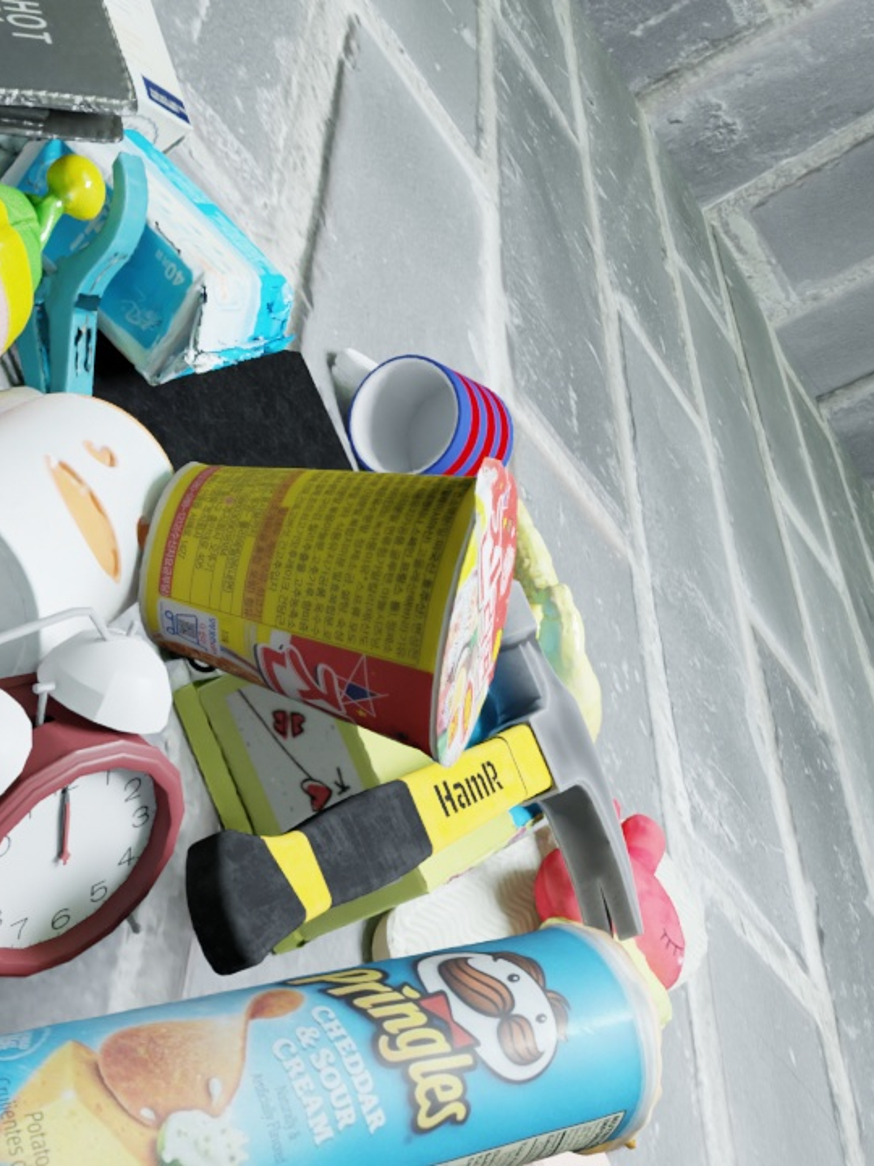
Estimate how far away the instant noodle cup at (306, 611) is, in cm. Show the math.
Edge pixels: (139, 592), (513, 592)
Actual size: about 12.9 cm
Size in pixels = 513 - 139 = 374 px
Focal length: about 1490 px
Distance = focal length * actual size / size in pixels = 1490 * 12.9 / 374 = 51.4 cm
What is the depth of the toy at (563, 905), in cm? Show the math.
Edge pixels: (627, 818), (666, 1023)
Actual size: about 10.1 cm
Size in pixels = sqrt((666 - 627)^2 + (1023 - 818)^2) = 209 px
Distance = focal length * actual size / size in pixels = 1490 * 10.1 / 209 = 72.0 cm
